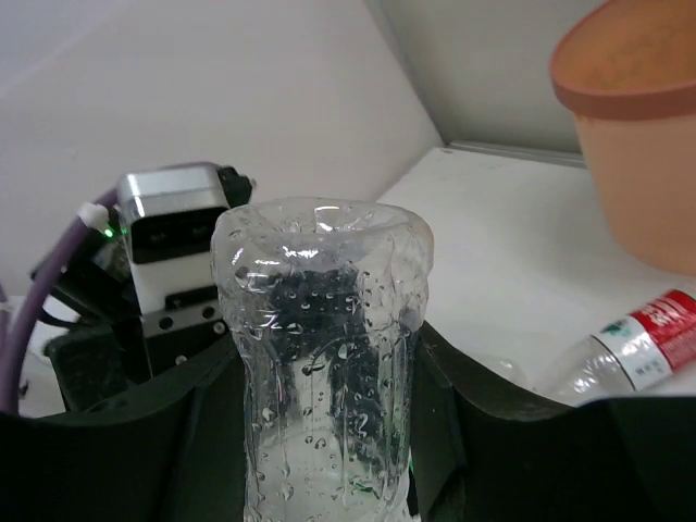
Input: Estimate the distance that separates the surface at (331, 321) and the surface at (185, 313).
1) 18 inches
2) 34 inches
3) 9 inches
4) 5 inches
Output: 4
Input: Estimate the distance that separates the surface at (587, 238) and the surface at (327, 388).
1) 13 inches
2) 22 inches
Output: 2
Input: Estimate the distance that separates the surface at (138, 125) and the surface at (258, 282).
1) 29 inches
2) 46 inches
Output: 1
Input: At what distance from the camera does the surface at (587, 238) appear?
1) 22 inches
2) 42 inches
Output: 1
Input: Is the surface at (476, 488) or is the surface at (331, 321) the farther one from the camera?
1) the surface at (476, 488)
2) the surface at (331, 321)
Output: 2
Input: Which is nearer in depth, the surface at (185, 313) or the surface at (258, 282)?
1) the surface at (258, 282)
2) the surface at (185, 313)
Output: 1
